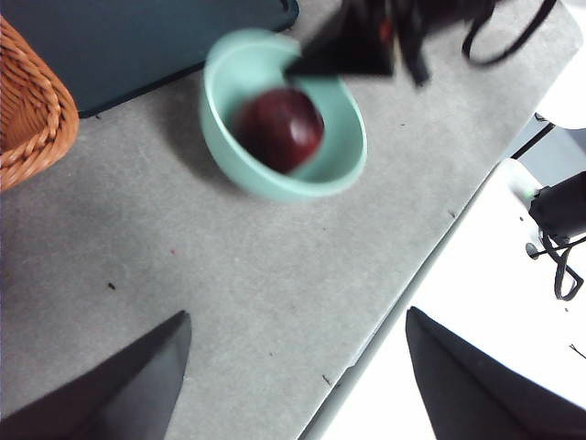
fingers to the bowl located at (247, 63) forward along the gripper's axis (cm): 22
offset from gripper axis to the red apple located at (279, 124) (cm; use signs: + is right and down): -1, -3
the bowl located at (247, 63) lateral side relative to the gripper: left
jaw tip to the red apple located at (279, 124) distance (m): 0.19
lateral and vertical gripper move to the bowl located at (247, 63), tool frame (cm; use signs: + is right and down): -4, -7
